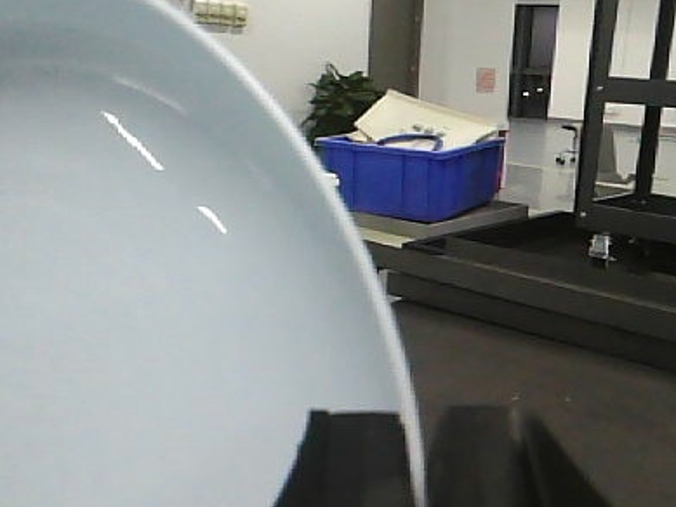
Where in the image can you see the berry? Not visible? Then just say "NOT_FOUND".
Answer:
NOT_FOUND
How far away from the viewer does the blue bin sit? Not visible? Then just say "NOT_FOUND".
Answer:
72.2 inches
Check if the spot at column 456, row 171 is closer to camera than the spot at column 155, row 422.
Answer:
no
